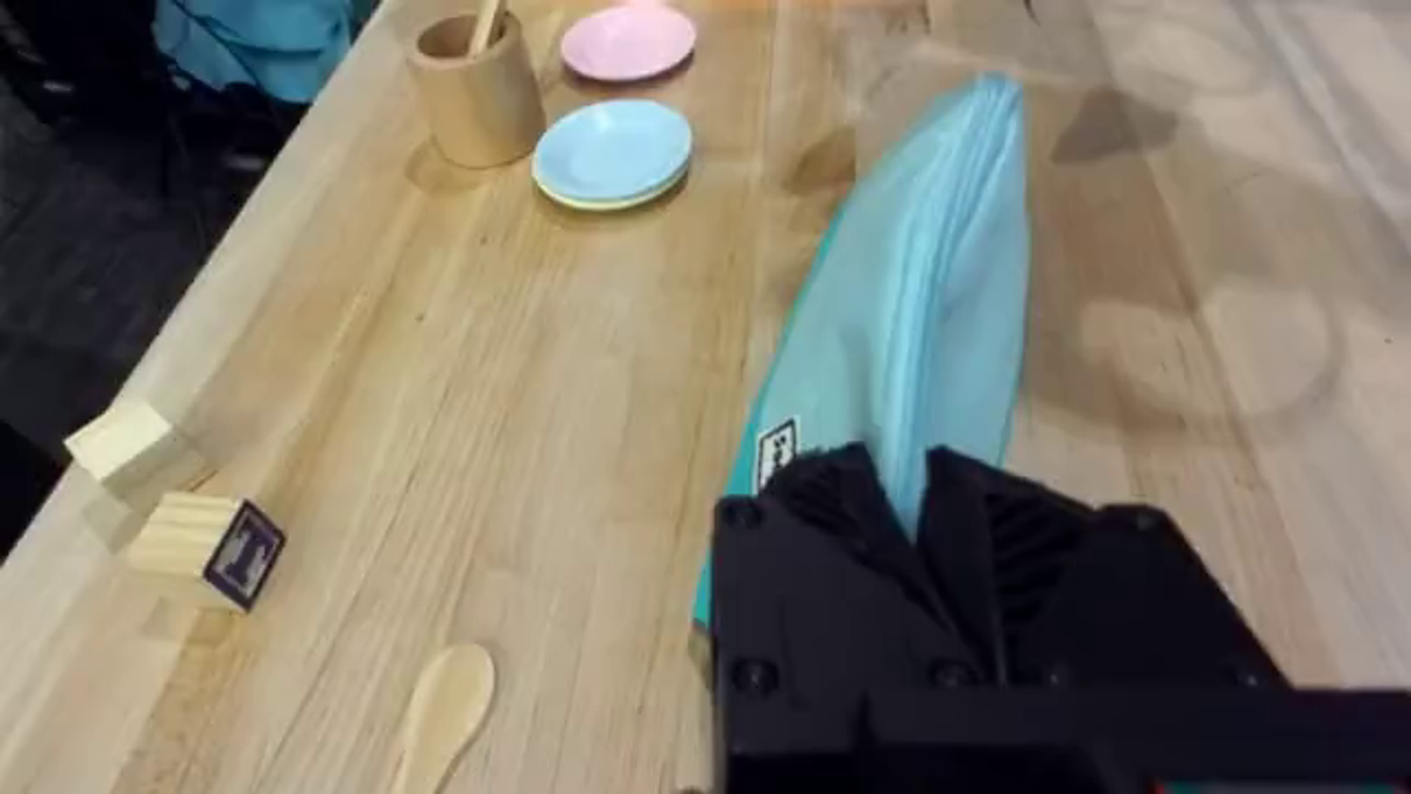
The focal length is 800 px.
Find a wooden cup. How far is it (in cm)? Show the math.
Position in the image: (481, 102)
Edges: (423, 105), (531, 73)
Span in the image = √((531 - 423)² + (105 - 73)²) = 113 px
Real span ≈ 5.6 cm
Distance from the camera = focal length · real span / span in the image = 800 · 5.6 / 113 = 39.6 cm
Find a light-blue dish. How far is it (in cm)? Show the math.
Position in the image: (614, 146)
Edges: (536, 149), (688, 149)
Span in the image = 688 - 536 = 152 px
Real span ≈ 7.7 cm
Distance from the camera = focal length · real span / span in the image = 800 · 7.7 / 152 = 40.5 cm
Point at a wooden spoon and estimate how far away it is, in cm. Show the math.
Position in the image: (448, 709)
Edges: (408, 709), (475, 731)
Span in the image = √((475 - 408)² + (731 - 709)²) = 71 px
Real span ≈ 2.3 cm
Distance from the camera = focal length · real span / span in the image = 800 · 2.3 / 71 = 25.9 cm
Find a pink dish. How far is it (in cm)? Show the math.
Position in the image: (629, 40)
Edges: (561, 43), (693, 43)
Span in the image = 693 - 561 = 132 px
Real span ≈ 7.8 cm
Distance from the camera = focal length · real span / span in the image = 800 · 7.8 / 132 = 47.3 cm
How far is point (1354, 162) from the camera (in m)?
0.37
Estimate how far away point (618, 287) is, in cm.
35.9
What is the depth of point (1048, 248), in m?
0.35
